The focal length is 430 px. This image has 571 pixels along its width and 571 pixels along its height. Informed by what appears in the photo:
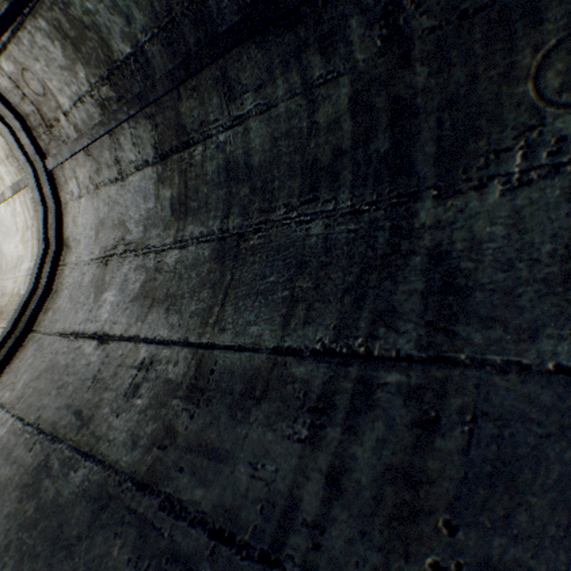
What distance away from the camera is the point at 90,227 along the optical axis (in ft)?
6.27

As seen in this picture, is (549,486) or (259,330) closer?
(549,486)

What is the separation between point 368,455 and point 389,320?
0.75ft

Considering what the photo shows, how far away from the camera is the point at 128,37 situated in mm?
1374

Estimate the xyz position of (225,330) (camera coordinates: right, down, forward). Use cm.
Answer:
(-15, 11, 105)

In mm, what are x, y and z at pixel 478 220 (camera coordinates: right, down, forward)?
(320, -110, 728)

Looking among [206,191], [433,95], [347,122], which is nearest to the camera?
[433,95]

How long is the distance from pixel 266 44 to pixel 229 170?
337 millimetres

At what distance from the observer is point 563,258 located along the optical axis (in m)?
0.62

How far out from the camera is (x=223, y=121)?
4.12 ft

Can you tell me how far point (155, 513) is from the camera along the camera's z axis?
0.84m

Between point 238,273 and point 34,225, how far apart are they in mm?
1867

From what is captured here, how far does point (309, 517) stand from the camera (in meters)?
0.65

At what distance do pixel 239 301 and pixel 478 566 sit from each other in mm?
715

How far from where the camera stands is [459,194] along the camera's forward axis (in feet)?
2.51

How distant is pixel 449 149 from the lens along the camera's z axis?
799 mm

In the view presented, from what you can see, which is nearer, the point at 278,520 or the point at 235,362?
the point at 278,520

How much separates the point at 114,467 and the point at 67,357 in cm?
71

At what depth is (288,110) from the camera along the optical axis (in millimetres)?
1085

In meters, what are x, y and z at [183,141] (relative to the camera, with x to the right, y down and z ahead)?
(-0.33, -0.47, 1.40)

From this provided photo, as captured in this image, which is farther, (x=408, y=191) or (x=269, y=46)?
(x=269, y=46)

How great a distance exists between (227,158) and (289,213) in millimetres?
330

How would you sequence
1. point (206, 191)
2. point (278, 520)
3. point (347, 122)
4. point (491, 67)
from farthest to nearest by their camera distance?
point (206, 191), point (347, 122), point (491, 67), point (278, 520)
